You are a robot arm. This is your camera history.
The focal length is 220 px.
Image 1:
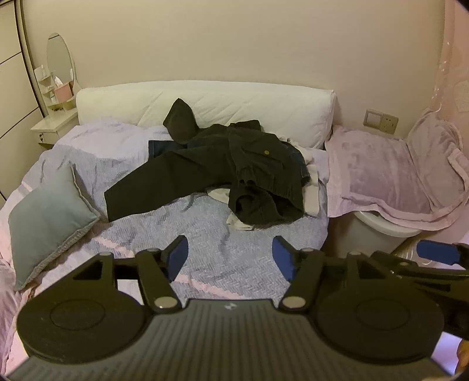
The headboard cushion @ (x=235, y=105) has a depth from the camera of eighty centimetres.
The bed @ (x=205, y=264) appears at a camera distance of fifty-three centimetres.
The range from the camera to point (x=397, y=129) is seventy-seven centimetres.
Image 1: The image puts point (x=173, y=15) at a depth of seventy-three centimetres.
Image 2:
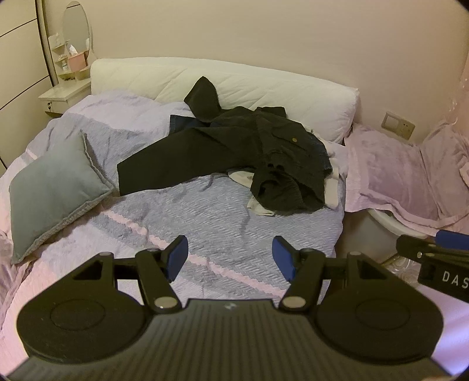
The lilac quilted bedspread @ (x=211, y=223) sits fifty-seven centimetres from the camera.
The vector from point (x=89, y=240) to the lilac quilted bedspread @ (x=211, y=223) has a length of thirty-six centimetres.
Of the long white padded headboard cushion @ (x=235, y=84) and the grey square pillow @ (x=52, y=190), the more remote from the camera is the long white padded headboard cushion.
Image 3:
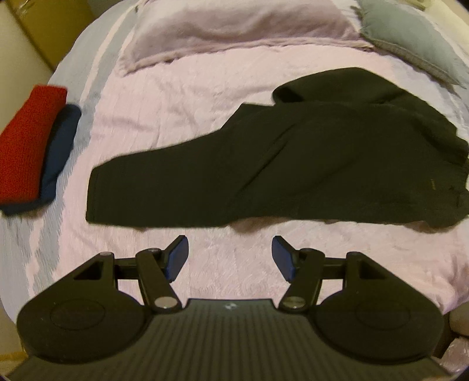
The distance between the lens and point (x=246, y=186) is twenty-eight centimetres.
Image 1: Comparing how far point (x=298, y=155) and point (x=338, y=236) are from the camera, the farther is point (x=338, y=236).
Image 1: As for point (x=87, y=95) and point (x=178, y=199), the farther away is point (x=87, y=95).
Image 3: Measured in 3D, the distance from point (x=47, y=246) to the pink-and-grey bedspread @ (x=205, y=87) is forty-five centimetres.
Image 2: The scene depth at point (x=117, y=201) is sixty centimetres.
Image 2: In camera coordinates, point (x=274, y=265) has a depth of forty-eight centimetres.
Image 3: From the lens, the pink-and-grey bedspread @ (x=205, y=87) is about forty-one centimetres away.
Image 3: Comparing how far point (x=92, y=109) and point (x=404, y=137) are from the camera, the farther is point (x=92, y=109).
